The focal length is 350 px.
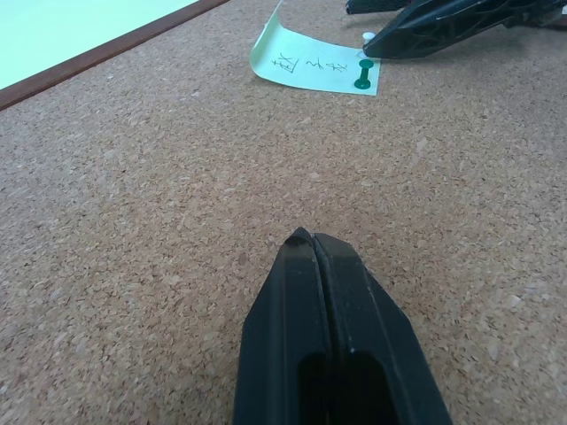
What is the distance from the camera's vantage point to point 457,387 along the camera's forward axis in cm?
8.1

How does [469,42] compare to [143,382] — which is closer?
[143,382]

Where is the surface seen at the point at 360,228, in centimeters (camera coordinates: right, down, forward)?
(2.5, 0.4, 11.3)

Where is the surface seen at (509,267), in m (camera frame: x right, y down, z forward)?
(0.066, 0.015, 0.101)

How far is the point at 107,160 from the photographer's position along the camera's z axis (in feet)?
0.471

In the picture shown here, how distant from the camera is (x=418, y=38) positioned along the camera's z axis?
172 millimetres

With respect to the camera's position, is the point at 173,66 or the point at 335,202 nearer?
the point at 335,202

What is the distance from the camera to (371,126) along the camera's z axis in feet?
0.488

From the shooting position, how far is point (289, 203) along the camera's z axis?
122 millimetres

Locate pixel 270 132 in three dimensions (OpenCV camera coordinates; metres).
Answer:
(-0.005, -0.036, 0.149)

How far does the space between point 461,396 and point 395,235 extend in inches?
1.87

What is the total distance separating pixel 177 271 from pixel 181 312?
0.014 metres

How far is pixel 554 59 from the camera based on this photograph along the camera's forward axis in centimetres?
17.7

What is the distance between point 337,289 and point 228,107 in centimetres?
12.0

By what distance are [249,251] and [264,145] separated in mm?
53

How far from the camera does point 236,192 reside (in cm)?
12.7

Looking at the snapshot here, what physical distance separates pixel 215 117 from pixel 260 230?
0.071 m

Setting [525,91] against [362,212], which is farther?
[525,91]

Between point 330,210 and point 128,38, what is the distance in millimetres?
194

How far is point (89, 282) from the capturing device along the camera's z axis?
105 mm

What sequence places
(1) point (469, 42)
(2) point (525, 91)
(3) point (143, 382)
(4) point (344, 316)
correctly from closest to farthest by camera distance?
(4) point (344, 316)
(3) point (143, 382)
(2) point (525, 91)
(1) point (469, 42)

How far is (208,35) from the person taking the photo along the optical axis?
22.3cm

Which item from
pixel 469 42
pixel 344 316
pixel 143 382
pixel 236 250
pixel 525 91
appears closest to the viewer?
pixel 344 316
